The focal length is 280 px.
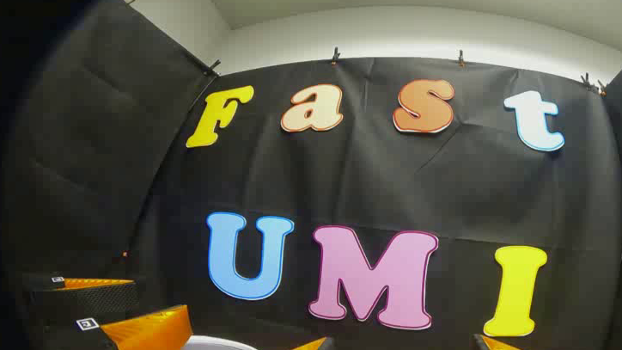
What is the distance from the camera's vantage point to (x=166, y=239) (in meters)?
1.02

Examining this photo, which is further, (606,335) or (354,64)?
(354,64)

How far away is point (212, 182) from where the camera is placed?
3.400 feet

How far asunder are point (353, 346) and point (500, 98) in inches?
42.32

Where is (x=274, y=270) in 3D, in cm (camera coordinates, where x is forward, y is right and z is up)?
(78.6, -12.4, -31.5)

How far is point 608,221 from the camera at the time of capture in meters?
0.45

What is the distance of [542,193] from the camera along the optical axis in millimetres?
596

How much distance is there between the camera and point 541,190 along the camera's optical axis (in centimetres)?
60.1

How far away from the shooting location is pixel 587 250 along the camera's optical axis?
45.7 centimetres

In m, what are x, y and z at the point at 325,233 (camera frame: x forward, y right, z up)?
(0.776, 0.038, -0.189)

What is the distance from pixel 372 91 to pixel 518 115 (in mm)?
536

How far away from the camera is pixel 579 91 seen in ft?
2.23

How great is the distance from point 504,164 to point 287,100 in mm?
845

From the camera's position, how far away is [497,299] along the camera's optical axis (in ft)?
1.73

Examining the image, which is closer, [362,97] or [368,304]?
[368,304]

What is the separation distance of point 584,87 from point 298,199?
4.183 feet

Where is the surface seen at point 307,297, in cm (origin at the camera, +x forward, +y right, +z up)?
(72.4, -3.0, -39.0)

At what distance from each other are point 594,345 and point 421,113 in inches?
41.35

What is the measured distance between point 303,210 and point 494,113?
74.5 centimetres

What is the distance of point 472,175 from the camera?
0.70 m

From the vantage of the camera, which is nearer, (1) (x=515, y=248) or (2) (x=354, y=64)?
(1) (x=515, y=248)
